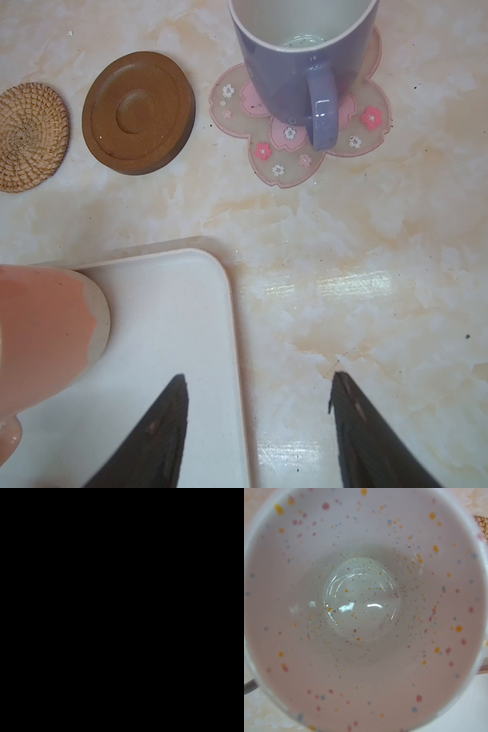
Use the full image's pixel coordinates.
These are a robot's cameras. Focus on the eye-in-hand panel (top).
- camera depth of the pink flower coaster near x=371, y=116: 22 cm
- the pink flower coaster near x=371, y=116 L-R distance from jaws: right 9 cm
